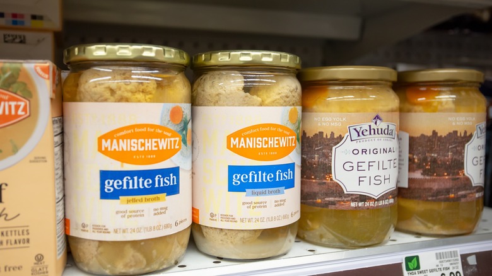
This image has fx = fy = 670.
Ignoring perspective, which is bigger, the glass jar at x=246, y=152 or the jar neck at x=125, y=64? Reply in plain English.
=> Of the glass jar at x=246, y=152 and the jar neck at x=125, y=64, the bigger one in real life is the glass jar.
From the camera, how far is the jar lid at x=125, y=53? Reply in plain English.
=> The jar lid at x=125, y=53 sits 453mm from the camera.
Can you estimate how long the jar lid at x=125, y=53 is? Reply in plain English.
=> The actual length of the jar lid at x=125, y=53 is close to 85mm.
